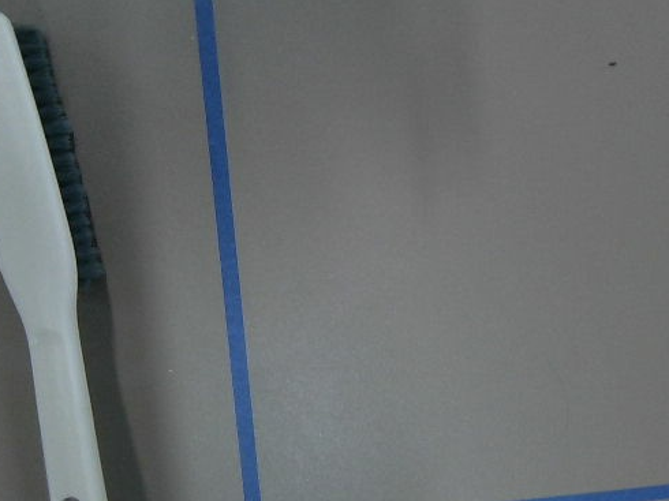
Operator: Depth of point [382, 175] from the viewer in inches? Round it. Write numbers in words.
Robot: fourteen inches
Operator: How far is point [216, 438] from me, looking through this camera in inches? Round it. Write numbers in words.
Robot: fifteen inches
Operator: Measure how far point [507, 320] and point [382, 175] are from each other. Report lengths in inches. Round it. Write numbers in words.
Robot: five inches
